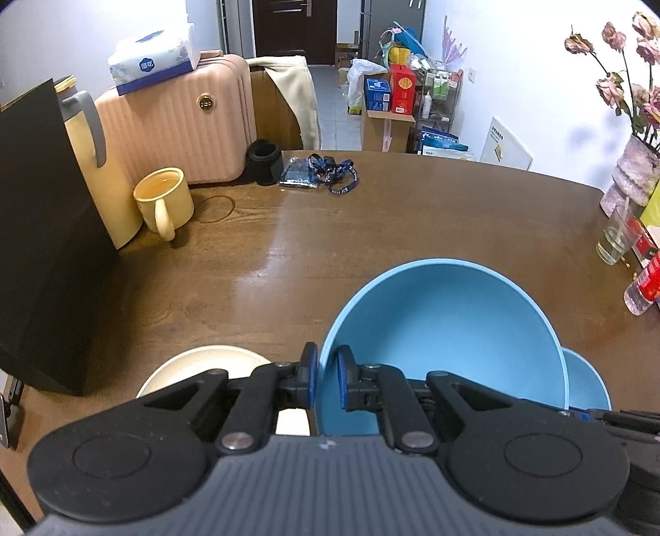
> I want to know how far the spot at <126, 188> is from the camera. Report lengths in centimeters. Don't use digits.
Forty-three centimetres
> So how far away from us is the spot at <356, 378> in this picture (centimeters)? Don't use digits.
Ten centimetres
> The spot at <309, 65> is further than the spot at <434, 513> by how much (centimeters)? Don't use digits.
Three hundred eighty centimetres
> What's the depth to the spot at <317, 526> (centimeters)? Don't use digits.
Four centimetres
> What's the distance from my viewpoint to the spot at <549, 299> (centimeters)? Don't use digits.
Thirty-nine centimetres
